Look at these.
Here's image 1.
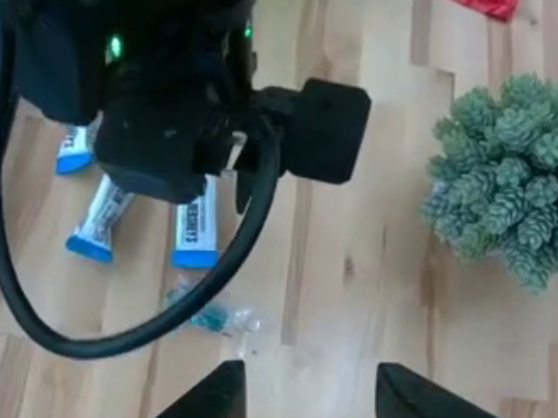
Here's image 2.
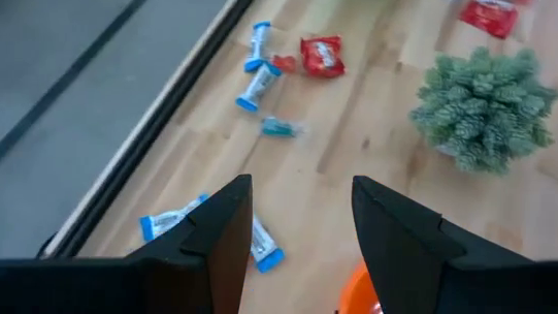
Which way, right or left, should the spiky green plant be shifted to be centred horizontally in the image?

left

